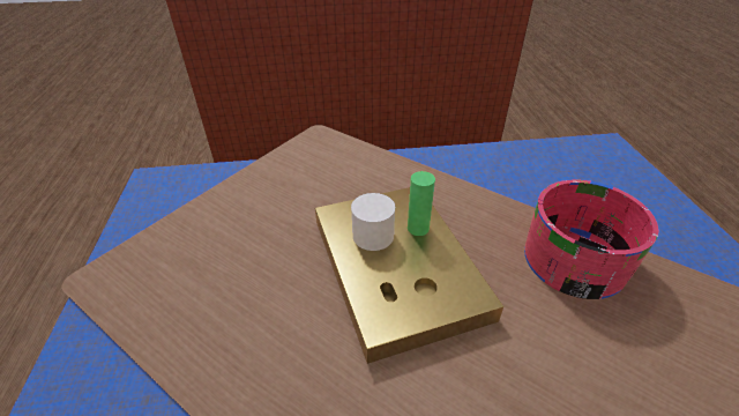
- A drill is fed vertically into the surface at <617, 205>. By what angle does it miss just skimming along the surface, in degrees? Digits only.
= 1
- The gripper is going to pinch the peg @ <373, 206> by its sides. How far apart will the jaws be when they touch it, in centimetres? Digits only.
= 3.6
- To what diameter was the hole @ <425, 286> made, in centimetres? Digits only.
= 1.8
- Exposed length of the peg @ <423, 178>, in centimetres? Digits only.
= 5.4
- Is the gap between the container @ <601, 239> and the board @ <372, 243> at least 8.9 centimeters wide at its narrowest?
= Nope.
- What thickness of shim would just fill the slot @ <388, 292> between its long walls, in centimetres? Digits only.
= 1.0
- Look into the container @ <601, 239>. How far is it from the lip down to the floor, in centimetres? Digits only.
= 5.0
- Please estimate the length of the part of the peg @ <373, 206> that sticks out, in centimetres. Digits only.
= 3.3
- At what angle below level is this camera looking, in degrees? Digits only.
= 41
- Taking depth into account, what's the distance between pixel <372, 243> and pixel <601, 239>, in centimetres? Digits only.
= 21.0
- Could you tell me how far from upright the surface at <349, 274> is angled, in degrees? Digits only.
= 90
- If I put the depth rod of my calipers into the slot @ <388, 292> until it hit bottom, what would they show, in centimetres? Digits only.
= 1.2
